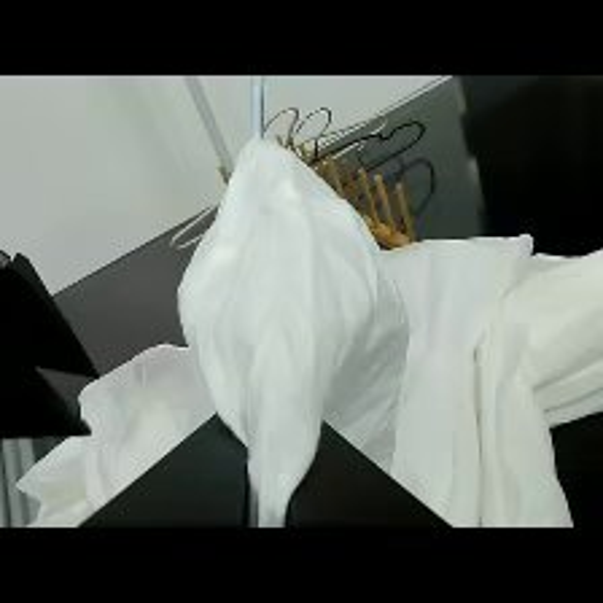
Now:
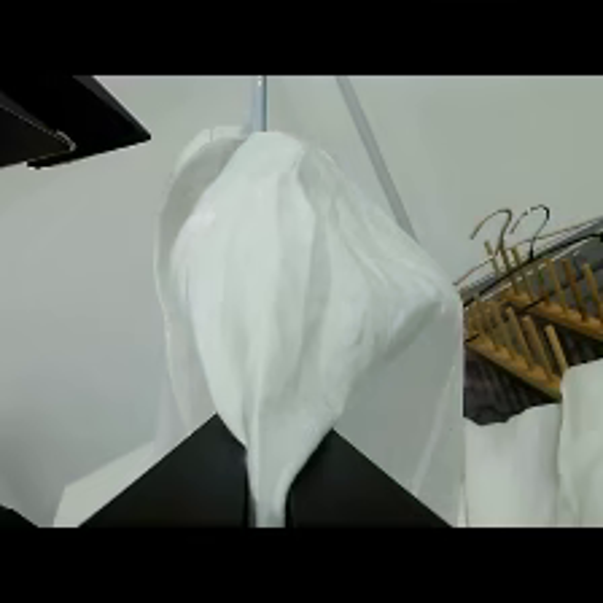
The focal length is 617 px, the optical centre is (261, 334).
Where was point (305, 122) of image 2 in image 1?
out of view
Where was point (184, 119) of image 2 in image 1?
out of view
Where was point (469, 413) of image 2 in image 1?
hidden
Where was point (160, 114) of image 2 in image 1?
out of view
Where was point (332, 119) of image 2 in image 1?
out of view
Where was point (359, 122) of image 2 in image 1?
out of view
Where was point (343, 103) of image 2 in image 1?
out of view
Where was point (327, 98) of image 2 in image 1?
out of view
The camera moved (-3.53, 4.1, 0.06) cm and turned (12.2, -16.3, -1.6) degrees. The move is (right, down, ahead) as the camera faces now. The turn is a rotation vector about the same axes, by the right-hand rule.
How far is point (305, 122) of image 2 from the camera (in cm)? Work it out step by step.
Same point in image 1: out of view, so can't triangulate
Depth by eye ≈ 99.4 cm
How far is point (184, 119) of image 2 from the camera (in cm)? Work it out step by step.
Same point in image 1: out of view, so can't triangulate
Depth by eye ≈ 96.1 cm
